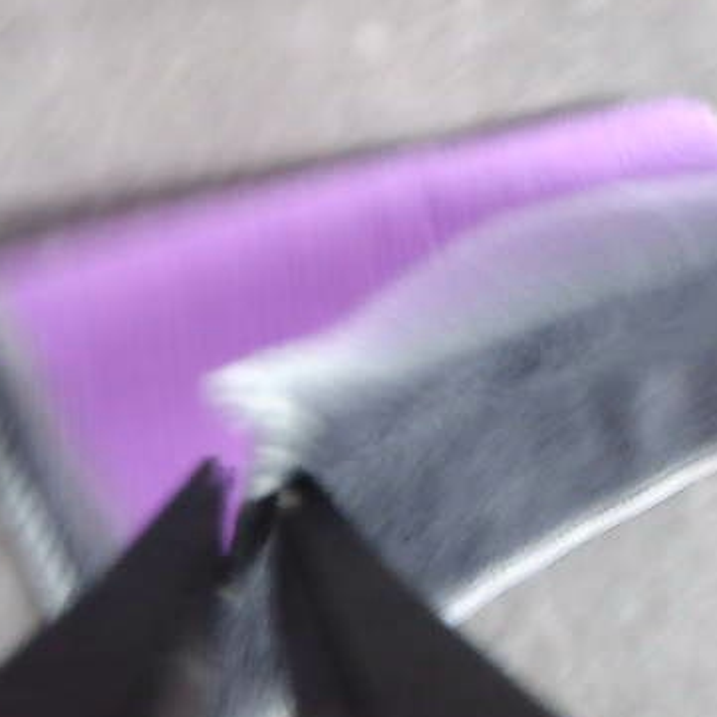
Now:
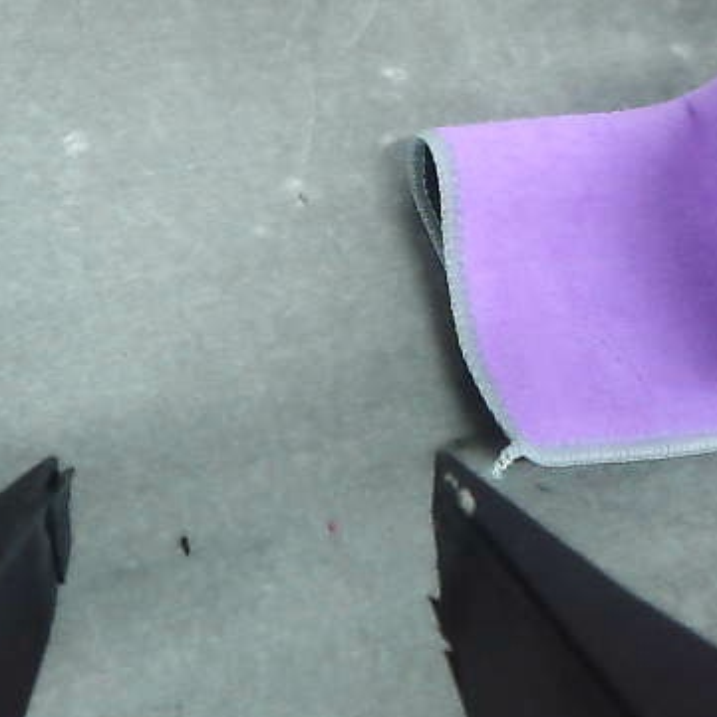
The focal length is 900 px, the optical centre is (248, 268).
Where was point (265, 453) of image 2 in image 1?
out of view
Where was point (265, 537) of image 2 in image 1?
out of view
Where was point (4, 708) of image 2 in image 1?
on the gripper
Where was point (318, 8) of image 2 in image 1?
out of view
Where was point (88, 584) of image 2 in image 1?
out of view
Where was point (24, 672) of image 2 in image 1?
on the gripper
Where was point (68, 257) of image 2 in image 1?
out of view
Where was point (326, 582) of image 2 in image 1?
out of view
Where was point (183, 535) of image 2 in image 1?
out of view
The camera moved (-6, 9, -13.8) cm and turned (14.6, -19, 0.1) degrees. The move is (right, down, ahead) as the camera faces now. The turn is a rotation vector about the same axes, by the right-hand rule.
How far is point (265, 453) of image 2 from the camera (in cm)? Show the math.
Match in image 1: out of view, so can't triangulate
Depth ≈ 27.4 cm
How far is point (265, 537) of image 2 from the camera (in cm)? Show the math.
Match in image 1: out of view, so can't triangulate
Depth ≈ 26.3 cm
